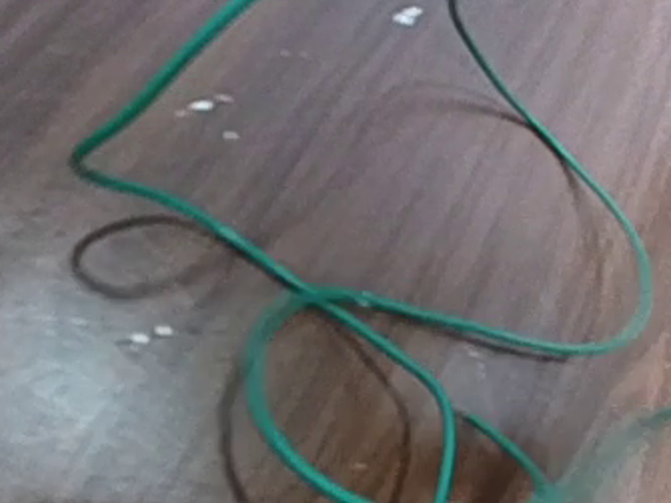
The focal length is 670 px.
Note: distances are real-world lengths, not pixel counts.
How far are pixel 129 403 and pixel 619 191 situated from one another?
0.13 metres

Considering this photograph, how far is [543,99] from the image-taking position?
16.9 cm

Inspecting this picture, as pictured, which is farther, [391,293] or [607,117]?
[607,117]

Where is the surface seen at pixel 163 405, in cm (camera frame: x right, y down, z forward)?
(-2.9, 2.5, 10.7)

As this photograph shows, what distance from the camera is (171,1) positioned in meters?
0.14

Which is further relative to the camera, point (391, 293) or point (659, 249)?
point (659, 249)

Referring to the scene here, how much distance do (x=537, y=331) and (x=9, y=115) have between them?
11.6 centimetres

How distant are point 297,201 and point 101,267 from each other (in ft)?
0.13

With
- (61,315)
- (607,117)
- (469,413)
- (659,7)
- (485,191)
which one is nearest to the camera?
(61,315)

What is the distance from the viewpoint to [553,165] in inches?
6.35

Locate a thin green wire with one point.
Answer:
(439, 397)

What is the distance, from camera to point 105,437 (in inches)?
3.98

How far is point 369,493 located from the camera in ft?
0.37

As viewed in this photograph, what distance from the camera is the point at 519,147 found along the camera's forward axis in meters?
0.16

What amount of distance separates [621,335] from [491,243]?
0.04 metres

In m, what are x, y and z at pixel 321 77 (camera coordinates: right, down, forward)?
(-0.003, -0.038, 0.144)

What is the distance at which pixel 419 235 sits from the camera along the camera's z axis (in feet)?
0.45

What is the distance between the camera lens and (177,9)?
5.38 inches
